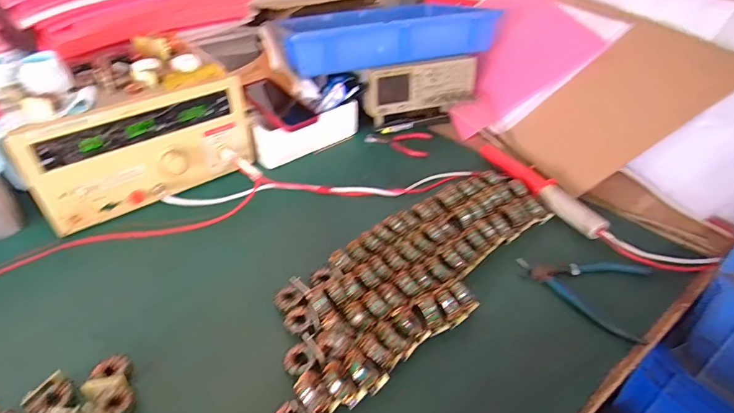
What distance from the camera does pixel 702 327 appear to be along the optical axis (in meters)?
0.491

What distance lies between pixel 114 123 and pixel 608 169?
1258mm

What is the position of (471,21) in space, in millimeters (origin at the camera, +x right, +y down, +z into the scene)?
(187, -337, 762)

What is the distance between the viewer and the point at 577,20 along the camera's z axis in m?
0.804

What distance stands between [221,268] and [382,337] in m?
0.446

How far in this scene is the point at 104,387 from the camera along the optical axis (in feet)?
1.232

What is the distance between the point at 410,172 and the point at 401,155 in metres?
0.036

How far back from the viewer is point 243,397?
2.459ft

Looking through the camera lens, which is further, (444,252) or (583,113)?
(583,113)

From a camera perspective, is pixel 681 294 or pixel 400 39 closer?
pixel 681 294

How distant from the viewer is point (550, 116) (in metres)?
1.281

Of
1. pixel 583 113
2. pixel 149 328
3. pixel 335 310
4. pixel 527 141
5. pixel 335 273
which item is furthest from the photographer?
pixel 527 141

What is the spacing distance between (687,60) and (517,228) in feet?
1.363

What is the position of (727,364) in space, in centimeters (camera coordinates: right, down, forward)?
(39.0, 17.2, 47.8)

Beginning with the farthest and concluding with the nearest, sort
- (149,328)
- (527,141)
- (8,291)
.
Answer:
(527,141), (149,328), (8,291)

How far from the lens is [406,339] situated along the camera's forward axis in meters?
0.433

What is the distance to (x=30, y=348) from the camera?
0.578 m

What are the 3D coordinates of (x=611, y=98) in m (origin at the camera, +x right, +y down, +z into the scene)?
(0.574, -0.256, 1.019)

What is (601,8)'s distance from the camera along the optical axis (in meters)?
0.753

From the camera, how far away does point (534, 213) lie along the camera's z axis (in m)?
0.604

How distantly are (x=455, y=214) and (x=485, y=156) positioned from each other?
0.660ft

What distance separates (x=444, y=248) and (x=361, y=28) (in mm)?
419

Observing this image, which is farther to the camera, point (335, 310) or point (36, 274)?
point (36, 274)
